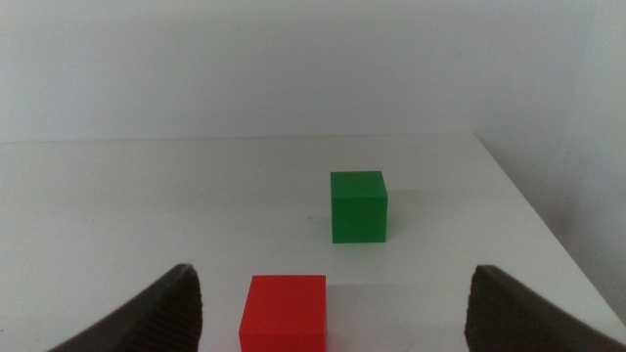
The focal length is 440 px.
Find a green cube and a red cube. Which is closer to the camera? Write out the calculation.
Green cube: pixel (359, 206), depth ~ 39.6 cm
Red cube: pixel (285, 312), depth ~ 26.8 cm
Comparison: 26.8 < 39.6
Closer to the camera: red cube
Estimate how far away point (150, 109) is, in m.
0.647
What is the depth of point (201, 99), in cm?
63.9
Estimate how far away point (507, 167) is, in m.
0.687
